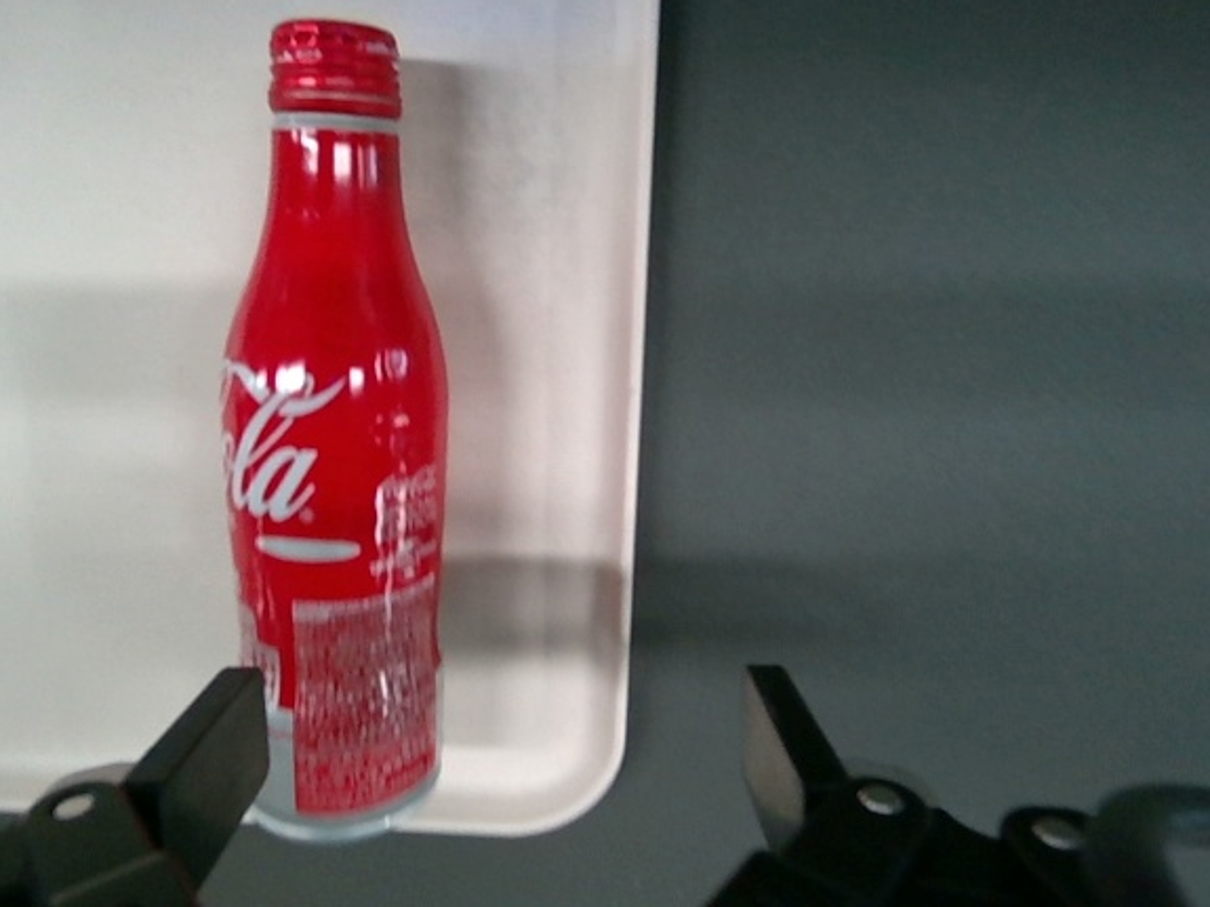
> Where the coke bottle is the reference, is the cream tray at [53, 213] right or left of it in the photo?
left
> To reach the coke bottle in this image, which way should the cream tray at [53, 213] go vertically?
down
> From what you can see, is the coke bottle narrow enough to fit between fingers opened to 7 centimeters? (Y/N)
Y.
